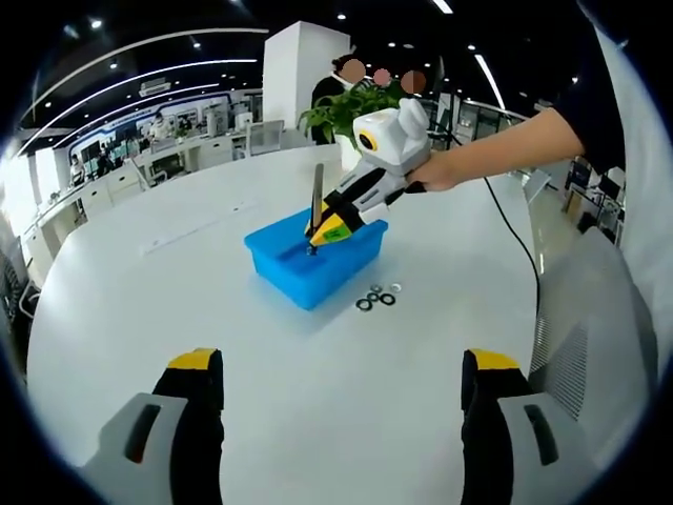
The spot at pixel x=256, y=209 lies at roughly 0.456 metres from the camera.
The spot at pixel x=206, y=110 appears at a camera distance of 3.996 metres.
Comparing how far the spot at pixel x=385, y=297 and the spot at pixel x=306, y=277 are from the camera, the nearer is the spot at pixel x=306, y=277.
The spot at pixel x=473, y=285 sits 0.283 metres from the camera.
